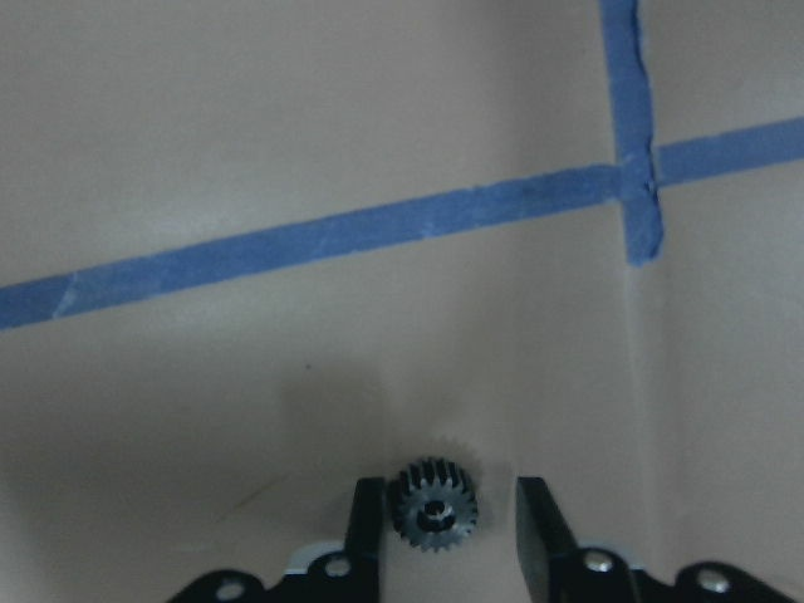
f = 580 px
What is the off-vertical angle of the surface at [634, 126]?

90 deg.

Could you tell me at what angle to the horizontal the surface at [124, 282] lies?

0 deg.

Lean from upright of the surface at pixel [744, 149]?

90 deg.

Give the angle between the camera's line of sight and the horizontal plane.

77 deg.

